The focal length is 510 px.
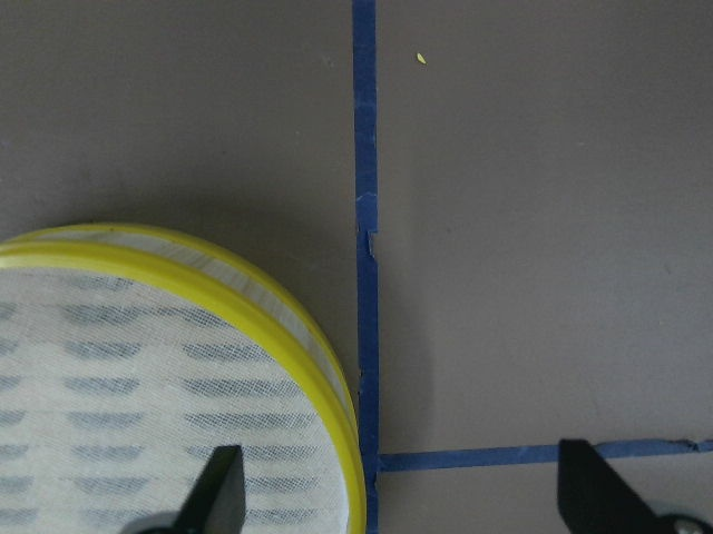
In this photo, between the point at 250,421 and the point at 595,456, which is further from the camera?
the point at 250,421

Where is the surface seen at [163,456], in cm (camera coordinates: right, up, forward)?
(-8.9, -8.6, 23.0)

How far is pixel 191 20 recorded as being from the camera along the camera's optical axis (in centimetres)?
21.6

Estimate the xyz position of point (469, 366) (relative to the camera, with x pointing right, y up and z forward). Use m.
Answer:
(0.053, -0.052, 0.257)

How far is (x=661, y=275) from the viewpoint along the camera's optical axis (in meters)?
0.26

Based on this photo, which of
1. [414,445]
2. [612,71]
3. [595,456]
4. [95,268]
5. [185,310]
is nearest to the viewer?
[595,456]

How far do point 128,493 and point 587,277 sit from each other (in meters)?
0.24

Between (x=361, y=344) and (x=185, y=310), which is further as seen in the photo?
(x=361, y=344)

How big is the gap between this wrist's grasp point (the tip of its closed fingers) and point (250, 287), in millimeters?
82

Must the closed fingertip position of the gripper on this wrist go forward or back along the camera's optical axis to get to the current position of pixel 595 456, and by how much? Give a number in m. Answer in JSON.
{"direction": "back", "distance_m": 0.027}

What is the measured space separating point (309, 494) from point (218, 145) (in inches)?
6.38

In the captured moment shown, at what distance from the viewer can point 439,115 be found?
232 millimetres

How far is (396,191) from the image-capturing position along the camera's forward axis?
0.778ft

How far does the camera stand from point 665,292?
0.26 metres

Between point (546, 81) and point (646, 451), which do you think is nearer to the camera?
point (546, 81)

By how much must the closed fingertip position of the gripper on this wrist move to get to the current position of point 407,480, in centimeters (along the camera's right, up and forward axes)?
(1.2, -5.2, 10.6)

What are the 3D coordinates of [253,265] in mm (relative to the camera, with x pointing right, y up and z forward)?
(-50, -1, 234)

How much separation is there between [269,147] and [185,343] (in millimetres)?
92

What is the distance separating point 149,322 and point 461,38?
0.18 m

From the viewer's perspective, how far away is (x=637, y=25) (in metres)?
0.23

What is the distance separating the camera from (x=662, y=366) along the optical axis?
26.6 cm

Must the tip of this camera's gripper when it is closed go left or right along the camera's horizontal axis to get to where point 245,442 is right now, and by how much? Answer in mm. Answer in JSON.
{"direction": "left", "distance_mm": 63}

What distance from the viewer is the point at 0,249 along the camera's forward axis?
18.6 cm

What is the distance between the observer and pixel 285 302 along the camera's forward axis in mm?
206

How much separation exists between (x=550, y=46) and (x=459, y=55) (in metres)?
0.04

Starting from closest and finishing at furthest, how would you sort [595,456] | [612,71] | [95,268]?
1. [595,456]
2. [95,268]
3. [612,71]

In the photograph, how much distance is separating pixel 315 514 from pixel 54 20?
0.24m
